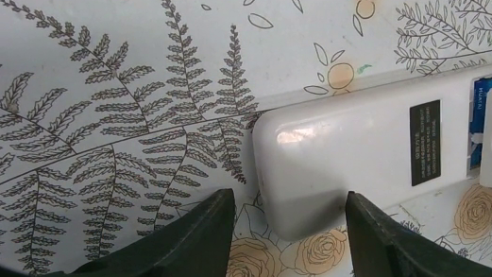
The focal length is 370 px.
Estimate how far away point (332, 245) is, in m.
0.181
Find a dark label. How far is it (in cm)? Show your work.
Location: (425, 116)
Edges: (424, 104), (426, 181)
Apparent span = sqrt((426 - 424)^2 + (181 - 104)^2) = 77 px
Real span: about 3.5 cm
Distance = focal length * real span / apparent span = 370 * 3.5 / 77 = 16.8 cm
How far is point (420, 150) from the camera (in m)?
0.162
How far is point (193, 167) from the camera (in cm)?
14.2
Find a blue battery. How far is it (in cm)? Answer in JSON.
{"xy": [483, 85], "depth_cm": 17.4}
